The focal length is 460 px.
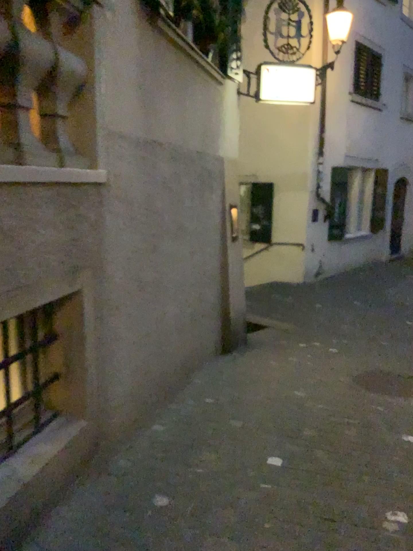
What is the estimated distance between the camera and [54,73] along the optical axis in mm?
1999

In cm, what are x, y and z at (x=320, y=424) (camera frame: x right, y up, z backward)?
(83, -112, -333)

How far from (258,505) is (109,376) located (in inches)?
40.6

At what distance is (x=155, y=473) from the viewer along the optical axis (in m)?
2.50

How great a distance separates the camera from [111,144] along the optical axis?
2.46 meters

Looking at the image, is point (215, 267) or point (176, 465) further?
point (215, 267)

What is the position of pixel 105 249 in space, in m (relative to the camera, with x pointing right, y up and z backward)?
(-0.54, 0.11, -2.46)

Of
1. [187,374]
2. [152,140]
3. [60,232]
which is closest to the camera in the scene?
[60,232]

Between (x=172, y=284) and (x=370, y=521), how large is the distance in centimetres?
208

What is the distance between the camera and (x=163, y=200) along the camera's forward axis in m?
3.32

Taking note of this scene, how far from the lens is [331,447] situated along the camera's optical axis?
9.74 feet

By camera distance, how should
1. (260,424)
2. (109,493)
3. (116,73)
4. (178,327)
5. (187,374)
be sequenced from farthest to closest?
(187,374), (178,327), (260,424), (116,73), (109,493)

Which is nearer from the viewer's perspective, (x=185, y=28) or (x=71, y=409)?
(x=71, y=409)

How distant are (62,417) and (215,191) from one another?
3.07m

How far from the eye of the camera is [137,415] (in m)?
3.06

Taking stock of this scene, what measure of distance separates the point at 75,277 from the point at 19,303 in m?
0.41

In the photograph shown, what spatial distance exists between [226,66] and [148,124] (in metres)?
2.30

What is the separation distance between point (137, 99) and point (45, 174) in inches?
44.6

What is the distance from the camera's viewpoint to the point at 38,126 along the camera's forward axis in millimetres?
2086

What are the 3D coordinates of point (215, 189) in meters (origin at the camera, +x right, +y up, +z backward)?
(0.10, 0.84, -4.80)

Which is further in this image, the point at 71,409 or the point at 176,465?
the point at 176,465

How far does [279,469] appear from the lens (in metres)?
2.64

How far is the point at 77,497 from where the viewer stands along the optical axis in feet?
7.35
